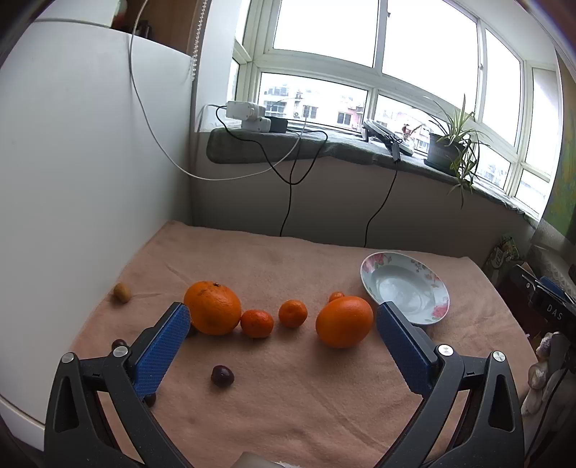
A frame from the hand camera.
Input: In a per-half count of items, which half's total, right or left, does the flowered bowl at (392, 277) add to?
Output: right
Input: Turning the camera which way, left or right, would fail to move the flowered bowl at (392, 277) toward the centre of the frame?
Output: left
